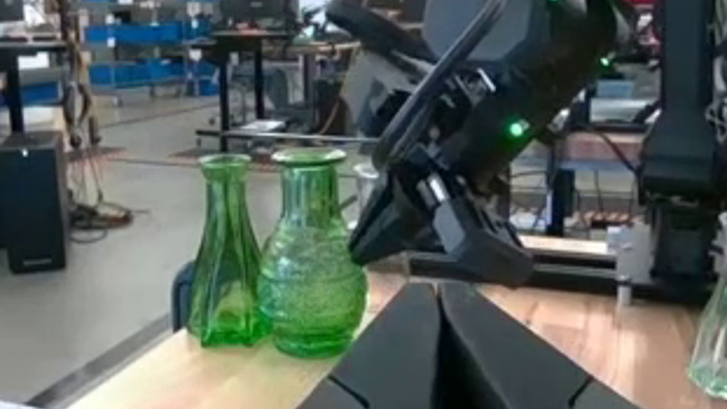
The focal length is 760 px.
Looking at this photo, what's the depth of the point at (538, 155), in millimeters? Approx. 1825 mm.
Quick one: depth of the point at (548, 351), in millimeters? Approx. 81 mm.
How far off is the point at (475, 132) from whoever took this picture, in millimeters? Approx. 420 mm.
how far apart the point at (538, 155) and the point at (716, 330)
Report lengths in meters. Approx. 1.295 m.
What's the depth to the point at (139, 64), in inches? Approx. 212.2 in.
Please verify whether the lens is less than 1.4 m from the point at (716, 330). Yep.
